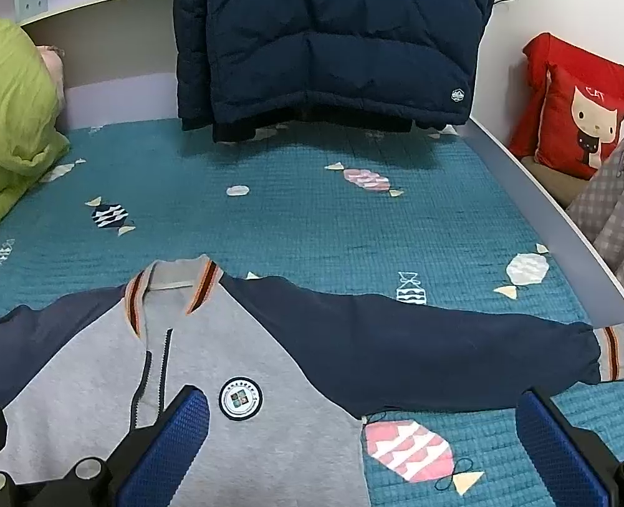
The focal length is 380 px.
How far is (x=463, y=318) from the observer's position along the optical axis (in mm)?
468

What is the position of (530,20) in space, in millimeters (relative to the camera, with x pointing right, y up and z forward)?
(617, 714, 857)

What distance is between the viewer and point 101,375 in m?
0.40

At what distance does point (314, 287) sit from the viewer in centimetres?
52.8

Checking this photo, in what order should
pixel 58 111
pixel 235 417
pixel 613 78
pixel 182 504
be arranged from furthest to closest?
pixel 613 78
pixel 58 111
pixel 235 417
pixel 182 504

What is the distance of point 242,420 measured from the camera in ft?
1.18

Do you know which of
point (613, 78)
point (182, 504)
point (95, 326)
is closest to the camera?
point (182, 504)

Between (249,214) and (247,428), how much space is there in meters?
0.39

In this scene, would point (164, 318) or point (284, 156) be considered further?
point (284, 156)

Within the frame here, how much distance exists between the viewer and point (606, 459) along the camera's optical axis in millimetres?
57

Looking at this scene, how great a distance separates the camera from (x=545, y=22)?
2.798 ft

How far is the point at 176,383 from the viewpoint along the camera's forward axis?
0.39 metres

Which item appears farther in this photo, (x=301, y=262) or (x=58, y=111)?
(x=58, y=111)

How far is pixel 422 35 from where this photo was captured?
580 mm

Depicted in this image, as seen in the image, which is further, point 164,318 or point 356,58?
point 356,58

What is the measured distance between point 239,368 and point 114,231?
0.38 m

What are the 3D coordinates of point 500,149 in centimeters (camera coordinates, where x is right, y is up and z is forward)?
(41.8, 24.4, 77.8)

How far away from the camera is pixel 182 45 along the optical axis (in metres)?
0.61

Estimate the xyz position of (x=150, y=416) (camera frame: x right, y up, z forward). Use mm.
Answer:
(-178, -169, 362)

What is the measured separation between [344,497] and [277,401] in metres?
0.12

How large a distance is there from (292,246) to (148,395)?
308 mm

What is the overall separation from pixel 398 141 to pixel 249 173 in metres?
0.38

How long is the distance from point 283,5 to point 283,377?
585 mm
